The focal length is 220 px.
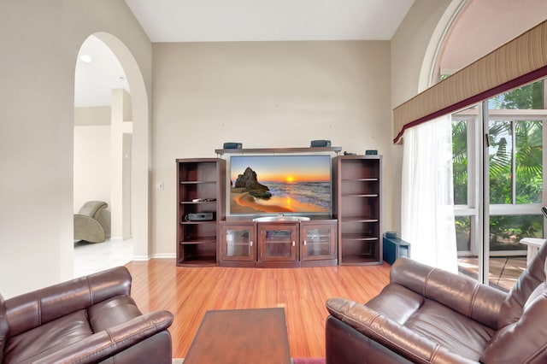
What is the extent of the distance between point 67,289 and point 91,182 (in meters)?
4.78

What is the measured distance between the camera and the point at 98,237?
438cm

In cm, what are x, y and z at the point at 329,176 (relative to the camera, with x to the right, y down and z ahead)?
(83, -8, 329)

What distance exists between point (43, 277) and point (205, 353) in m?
1.75

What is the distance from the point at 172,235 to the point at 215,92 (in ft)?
7.94

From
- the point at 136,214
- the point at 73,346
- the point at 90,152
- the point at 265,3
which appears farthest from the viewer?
the point at 90,152

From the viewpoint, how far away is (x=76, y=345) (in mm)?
772

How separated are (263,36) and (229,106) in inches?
46.7

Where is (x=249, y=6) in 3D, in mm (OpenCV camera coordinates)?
(-303, -2262, 2846)

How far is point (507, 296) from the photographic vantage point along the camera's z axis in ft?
3.83

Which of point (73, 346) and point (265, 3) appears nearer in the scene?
point (73, 346)

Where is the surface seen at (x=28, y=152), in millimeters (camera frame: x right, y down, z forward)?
(-1928, -232, 1739)

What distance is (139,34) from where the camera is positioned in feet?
10.6

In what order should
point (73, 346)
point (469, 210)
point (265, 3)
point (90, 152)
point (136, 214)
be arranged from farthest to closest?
point (90, 152), point (136, 214), point (265, 3), point (469, 210), point (73, 346)

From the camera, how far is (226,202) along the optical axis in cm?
357

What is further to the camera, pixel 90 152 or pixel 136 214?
pixel 90 152

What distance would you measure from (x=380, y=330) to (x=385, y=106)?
139 inches

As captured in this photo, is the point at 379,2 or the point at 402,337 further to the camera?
the point at 379,2

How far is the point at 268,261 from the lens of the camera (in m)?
3.08

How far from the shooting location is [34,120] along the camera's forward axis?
1.77 m

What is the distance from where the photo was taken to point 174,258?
3531 millimetres

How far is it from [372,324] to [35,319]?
1697mm

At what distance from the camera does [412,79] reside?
9.81 ft
